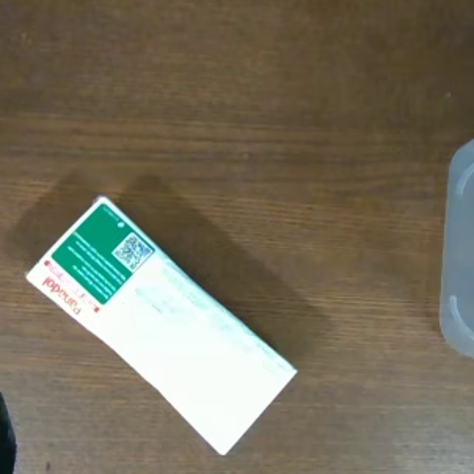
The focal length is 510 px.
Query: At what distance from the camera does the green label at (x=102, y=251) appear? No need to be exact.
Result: About 0.23 m
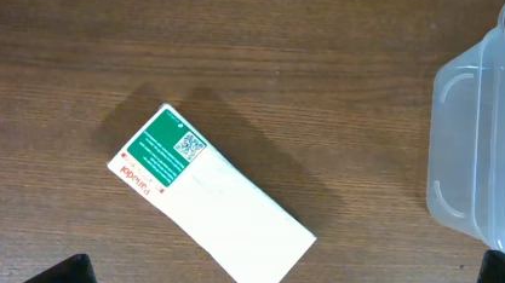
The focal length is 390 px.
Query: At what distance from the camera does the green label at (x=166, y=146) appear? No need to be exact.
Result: About 0.23 m
